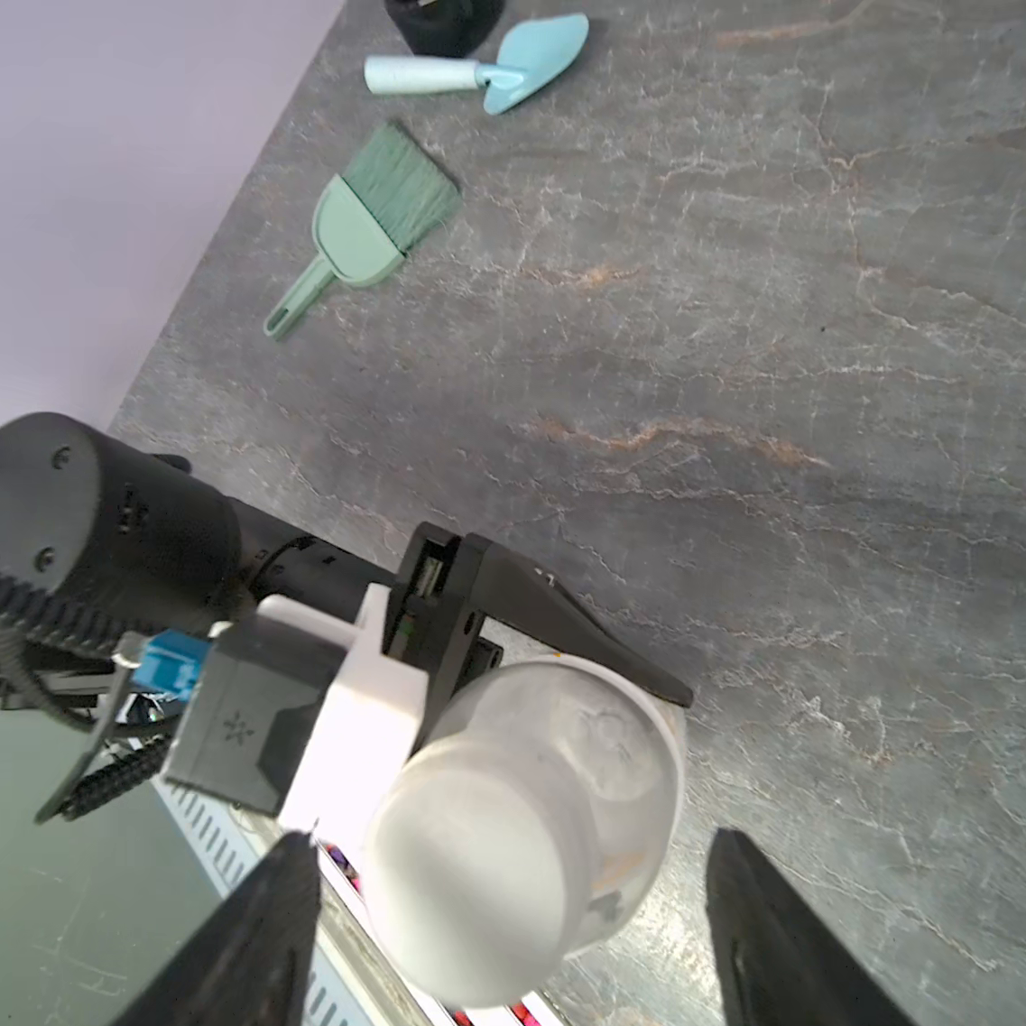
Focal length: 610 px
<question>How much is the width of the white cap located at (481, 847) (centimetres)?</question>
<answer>4.0 cm</answer>
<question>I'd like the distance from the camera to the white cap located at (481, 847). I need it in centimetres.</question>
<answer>10.5 cm</answer>
